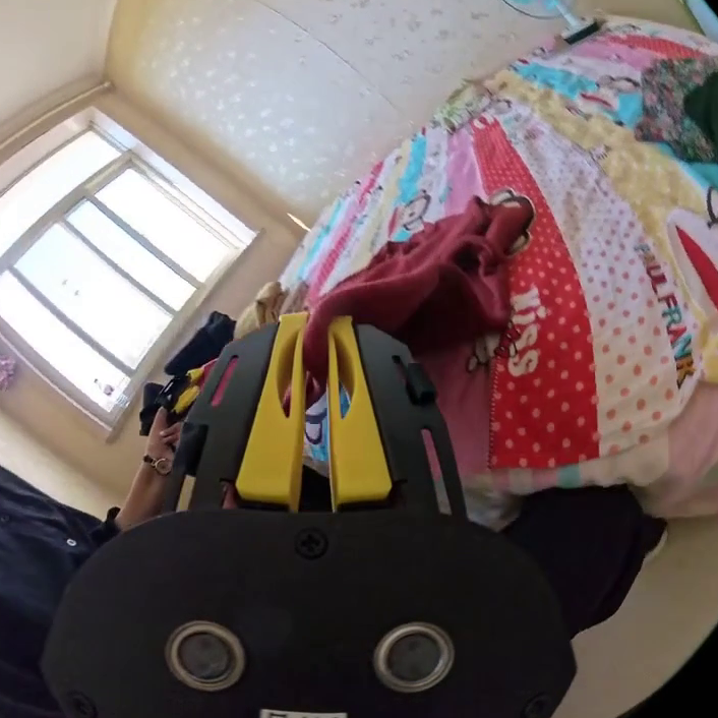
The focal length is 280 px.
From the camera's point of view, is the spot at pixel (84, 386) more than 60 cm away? Yes
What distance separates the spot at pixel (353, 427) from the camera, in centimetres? ~7.7 cm
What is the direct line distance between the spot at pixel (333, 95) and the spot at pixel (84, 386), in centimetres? ~224.0 cm
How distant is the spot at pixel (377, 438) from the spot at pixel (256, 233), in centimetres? ~218.7 cm
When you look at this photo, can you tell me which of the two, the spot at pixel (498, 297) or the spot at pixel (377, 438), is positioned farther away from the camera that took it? The spot at pixel (498, 297)
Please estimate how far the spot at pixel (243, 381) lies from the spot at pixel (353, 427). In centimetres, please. ~3.6 cm
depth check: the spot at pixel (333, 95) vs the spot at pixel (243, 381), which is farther The spot at pixel (333, 95)
